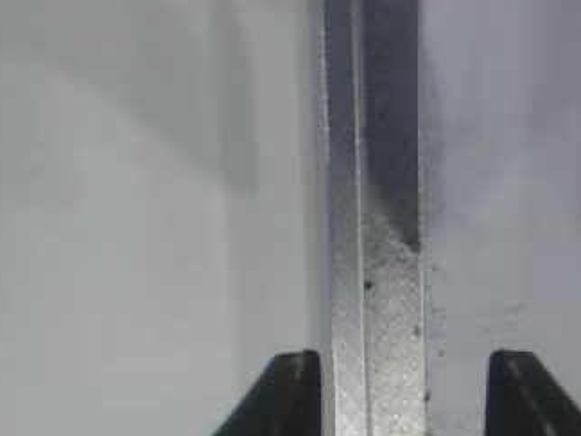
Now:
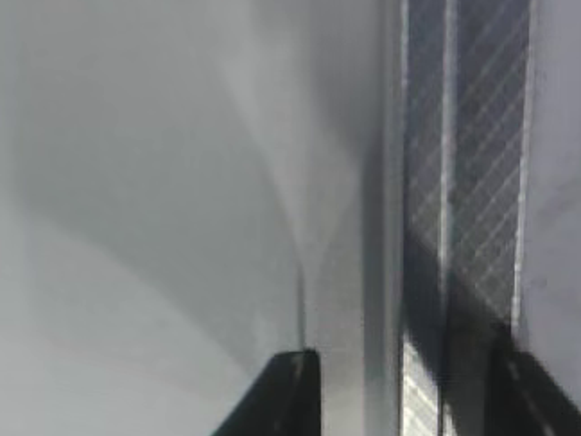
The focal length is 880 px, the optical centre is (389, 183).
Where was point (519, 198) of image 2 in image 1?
[418, 134]
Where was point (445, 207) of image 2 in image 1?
[362, 143]
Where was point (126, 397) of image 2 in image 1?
[110, 313]
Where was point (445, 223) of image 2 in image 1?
[359, 150]
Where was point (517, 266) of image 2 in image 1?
[420, 190]
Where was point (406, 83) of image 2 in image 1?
[327, 45]
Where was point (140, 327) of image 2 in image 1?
[122, 250]
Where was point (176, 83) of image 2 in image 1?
[151, 47]
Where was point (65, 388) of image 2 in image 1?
[60, 304]
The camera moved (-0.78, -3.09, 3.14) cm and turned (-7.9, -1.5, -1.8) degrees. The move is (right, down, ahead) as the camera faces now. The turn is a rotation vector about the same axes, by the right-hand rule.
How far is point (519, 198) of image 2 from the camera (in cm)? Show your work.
Same point in image 1: (418, 134)
Lens distortion: small
With the camera's turn undone = (418, 134) rotated by (7.9, 1.5, 1.8) degrees = (445, 12)
Disparity in y = 12 - 198 = -186 px
Pixels from centre = 12 - 183 = -171 px
Depth = (focal length * move down - pixels from centre * move ahead) / disparity = (880 * (-3.09) - (-171) * 3.14) / (-186) = (-2719.2 - (-536.94)) / (-186) = -2182.26 / (-186) = 11.7 cm
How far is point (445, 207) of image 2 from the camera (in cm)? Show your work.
Same point in image 1: (362, 143)
Lens distortion: small
With the camera's turn undone = (362, 143) rotated by (7.9, 1.5, 1.8) degrees = (388, 19)
Disparity in y = 19 - 207 = -188 px
Pixels from centre = 19 - 183 = -164 px
Depth = (focal length * move down - pixels from centre * move ahead) / disparity = (880 * (-3.09) - (-164) * 3.14) / (-188) = (-2719.2 - (-514.96)) / (-188) = -2204.24 / (-188) = 11.7 cm
